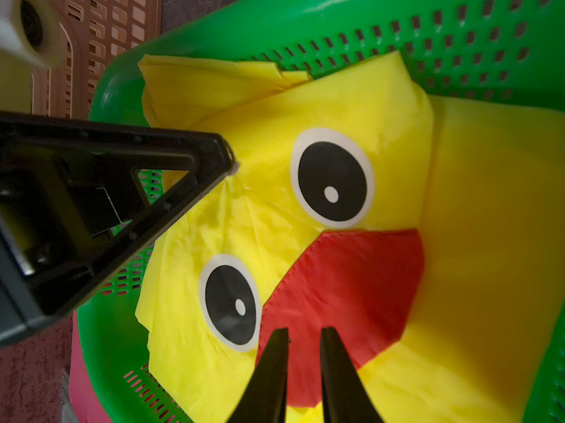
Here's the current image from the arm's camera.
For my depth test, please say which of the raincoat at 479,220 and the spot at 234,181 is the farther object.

The spot at 234,181.

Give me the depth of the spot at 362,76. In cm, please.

11.0 cm.

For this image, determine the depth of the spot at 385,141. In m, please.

0.112 m.

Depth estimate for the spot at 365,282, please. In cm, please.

11.4 cm.

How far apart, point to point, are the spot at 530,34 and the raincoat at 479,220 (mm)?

65 mm.

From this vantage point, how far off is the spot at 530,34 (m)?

0.078 m.

